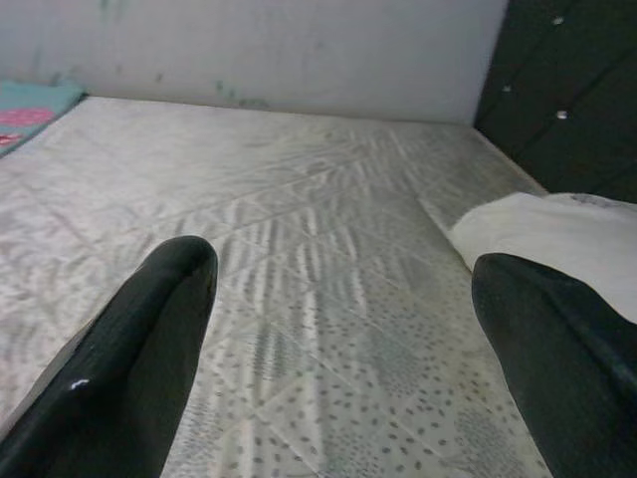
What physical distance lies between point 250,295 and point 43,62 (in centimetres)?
114.5

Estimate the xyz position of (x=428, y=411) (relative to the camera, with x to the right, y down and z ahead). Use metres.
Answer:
(0.108, 0.183, 0.431)

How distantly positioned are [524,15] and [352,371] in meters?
1.047

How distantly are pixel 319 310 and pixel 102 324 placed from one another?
485 millimetres

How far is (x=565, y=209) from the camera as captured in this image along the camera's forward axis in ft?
1.888

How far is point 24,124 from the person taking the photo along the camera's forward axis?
0.957 m

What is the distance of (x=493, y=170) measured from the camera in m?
1.011

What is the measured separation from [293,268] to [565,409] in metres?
0.551

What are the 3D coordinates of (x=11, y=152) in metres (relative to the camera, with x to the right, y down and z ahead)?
(-0.665, -0.182, 0.847)

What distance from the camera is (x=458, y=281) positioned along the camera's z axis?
63.6 centimetres

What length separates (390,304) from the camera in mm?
568

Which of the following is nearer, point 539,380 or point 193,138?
point 539,380

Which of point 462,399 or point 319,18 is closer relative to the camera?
point 462,399

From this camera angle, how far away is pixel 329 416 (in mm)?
412

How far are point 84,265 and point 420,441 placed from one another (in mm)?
494

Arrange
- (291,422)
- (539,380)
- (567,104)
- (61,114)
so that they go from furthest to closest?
(61,114), (567,104), (291,422), (539,380)

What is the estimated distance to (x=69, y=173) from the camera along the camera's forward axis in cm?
79.4

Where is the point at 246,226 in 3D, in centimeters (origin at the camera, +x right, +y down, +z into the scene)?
(-13.7, -2.2, 69.4)

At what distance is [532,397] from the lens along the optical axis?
7.7cm

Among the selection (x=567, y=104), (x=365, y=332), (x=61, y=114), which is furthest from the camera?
(x=61, y=114)

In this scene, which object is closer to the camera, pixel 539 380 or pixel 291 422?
pixel 539 380

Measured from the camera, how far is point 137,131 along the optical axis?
1004 mm

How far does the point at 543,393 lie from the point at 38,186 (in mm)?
889
